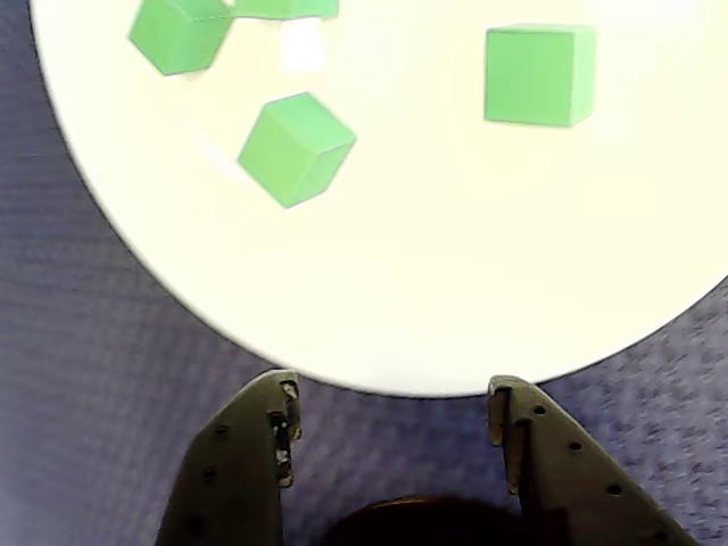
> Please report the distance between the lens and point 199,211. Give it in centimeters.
20.5 centimeters.
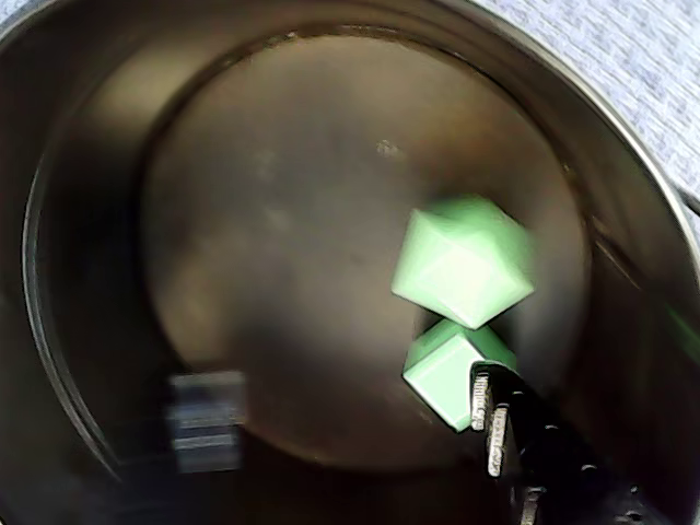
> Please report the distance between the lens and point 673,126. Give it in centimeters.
14.5 centimeters.
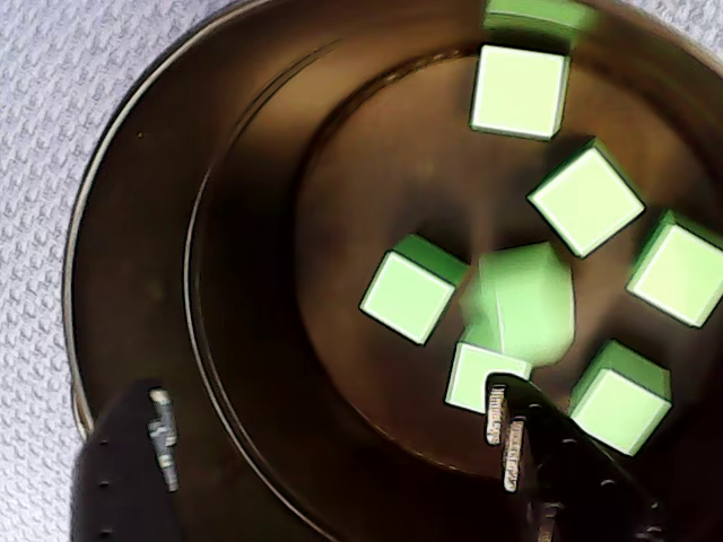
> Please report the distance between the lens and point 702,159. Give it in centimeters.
15.4 centimeters.
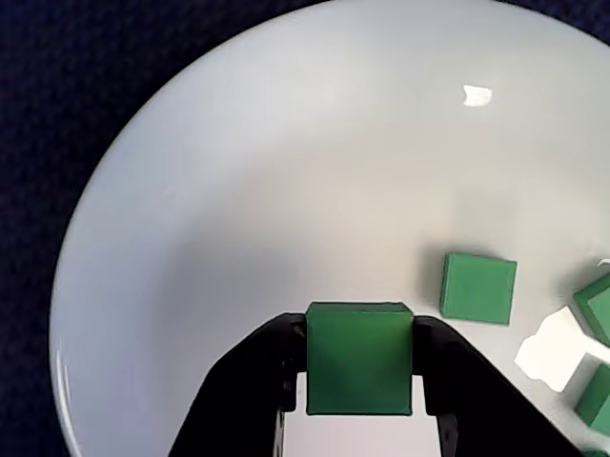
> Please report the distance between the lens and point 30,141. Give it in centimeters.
17.6 centimeters.
